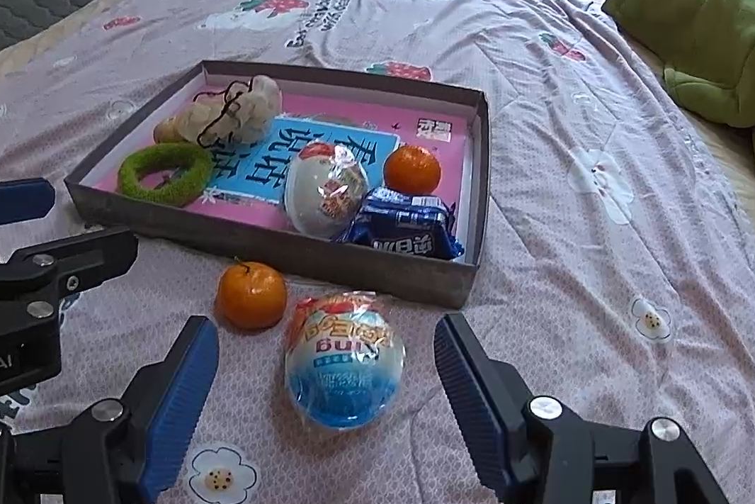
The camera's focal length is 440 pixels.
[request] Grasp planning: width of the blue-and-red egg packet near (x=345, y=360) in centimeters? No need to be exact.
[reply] around 5 cm
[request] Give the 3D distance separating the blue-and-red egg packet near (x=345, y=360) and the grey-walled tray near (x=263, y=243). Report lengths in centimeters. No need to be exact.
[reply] around 11 cm
